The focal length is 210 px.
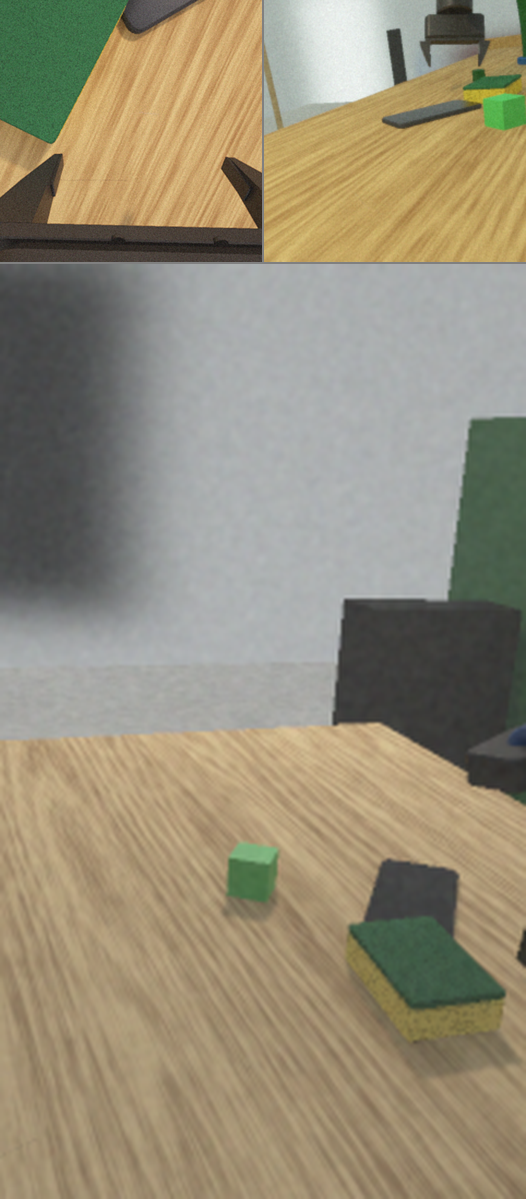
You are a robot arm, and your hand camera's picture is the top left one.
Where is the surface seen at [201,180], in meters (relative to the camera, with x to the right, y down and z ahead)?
(0.064, 0.046, 0.201)

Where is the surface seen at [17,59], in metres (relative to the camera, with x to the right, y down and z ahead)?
(-0.072, -0.045, 0.123)

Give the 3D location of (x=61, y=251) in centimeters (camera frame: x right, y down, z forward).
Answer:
(-2.1, 3.7, 6.0)

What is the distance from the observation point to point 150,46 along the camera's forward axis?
0.175 meters

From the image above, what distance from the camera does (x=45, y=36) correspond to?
4.95 inches

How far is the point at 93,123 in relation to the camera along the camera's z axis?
0.558ft

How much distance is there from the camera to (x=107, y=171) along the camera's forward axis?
0.178m

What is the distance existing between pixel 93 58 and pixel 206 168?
14.0 cm

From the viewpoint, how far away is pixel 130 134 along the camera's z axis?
7.06 inches

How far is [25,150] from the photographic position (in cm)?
15.9

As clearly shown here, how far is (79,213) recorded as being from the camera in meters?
0.176

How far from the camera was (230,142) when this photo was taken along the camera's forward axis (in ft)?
0.668

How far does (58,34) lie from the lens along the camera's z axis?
0.128 metres
